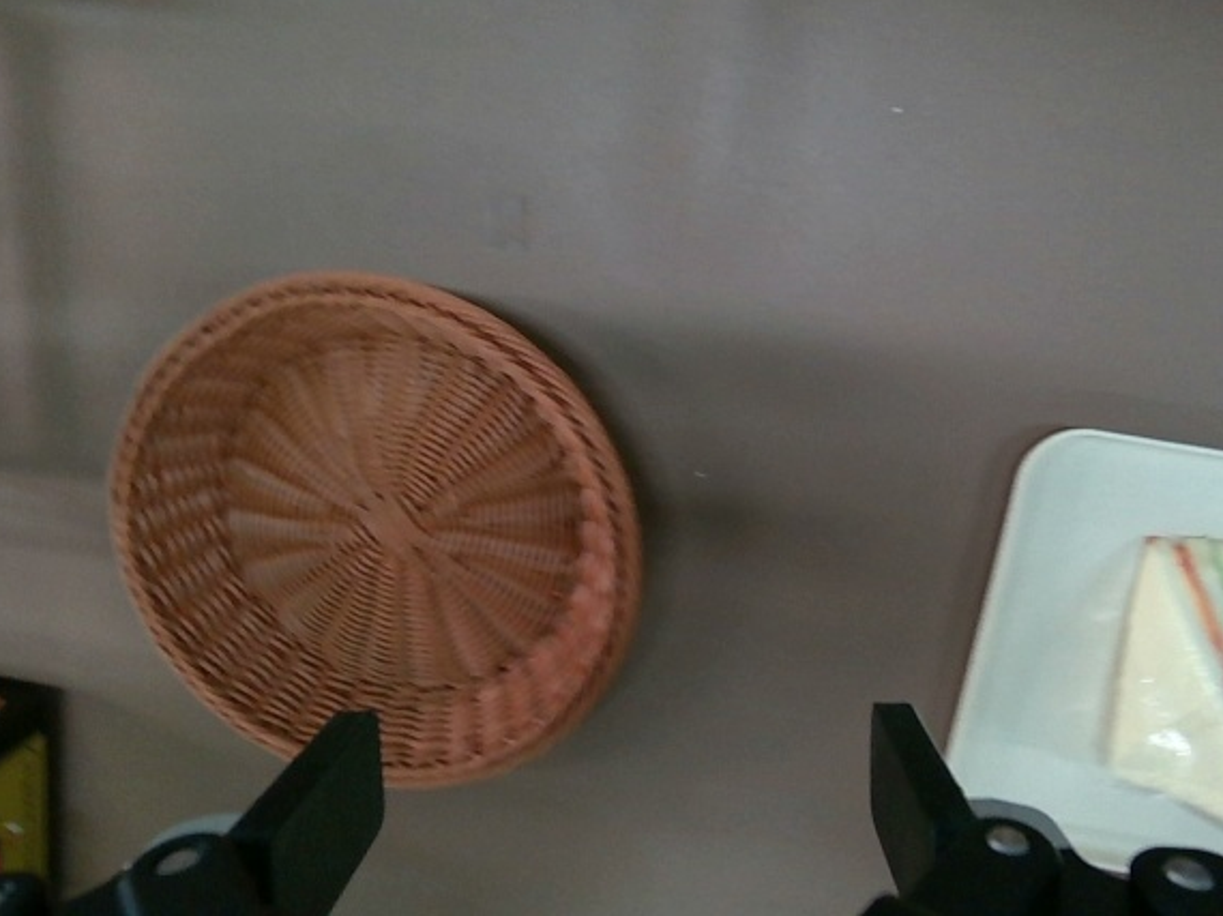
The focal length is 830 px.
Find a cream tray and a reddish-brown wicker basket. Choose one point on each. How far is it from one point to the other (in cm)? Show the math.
Cream tray: pixel (1061, 595), depth ≈ 47.1 cm
Reddish-brown wicker basket: pixel (367, 522), depth ≈ 48.3 cm
Offset in the image plane ≈ 40.0 cm
Depth offset = 48.3 - 47.1 = 1.2 cm
Total distance = √(offset in the image plane² + depth offset²) = √(40.0² + 1.2²) = 40.0 cm
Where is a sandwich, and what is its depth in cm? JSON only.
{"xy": [1221, 685], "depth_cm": 40.6}
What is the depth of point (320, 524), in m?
0.48
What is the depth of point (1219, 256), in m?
0.43
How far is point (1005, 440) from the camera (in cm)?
45.9
